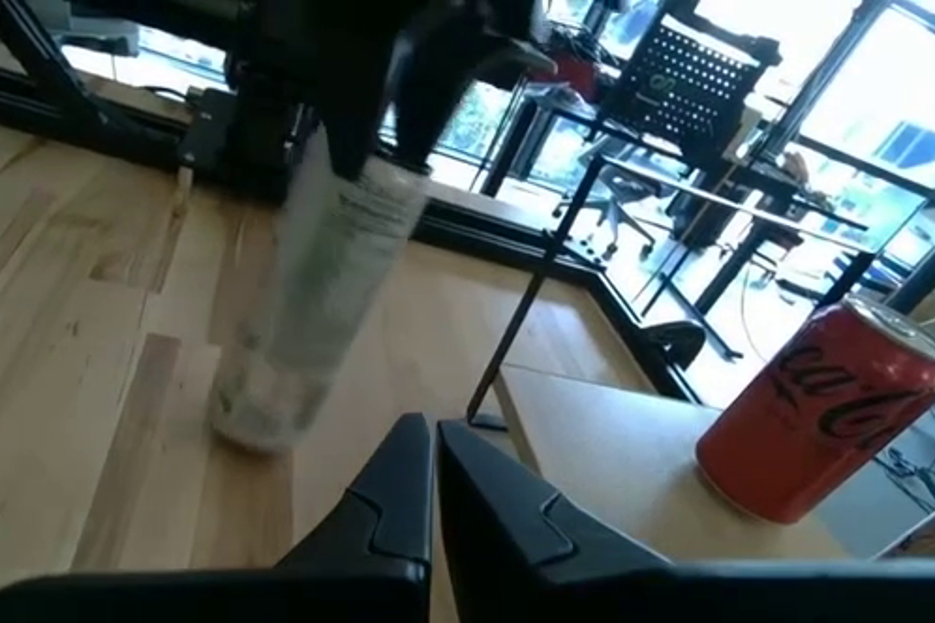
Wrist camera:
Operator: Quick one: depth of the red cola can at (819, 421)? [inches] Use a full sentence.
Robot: The red cola can at (819, 421) appears at a camera distance of 11.8 in.
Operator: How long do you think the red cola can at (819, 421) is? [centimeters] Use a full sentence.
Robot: A ruler laid along the red cola can at (819, 421) would read about 12.7 cm.
